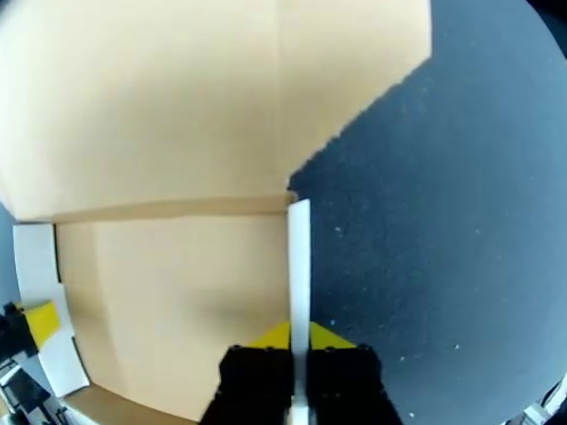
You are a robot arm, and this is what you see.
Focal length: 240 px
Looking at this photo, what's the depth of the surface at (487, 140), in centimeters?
I'd estimate 10.6 cm.

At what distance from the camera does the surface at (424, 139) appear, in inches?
It's roughly 4.3 in from the lens.

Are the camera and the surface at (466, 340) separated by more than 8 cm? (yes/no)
Yes

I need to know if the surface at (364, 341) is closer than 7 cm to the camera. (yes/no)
No

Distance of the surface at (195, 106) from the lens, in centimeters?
Maybe 10.6 cm.

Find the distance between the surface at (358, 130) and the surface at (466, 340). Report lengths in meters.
Somewhere around 0.143 m.

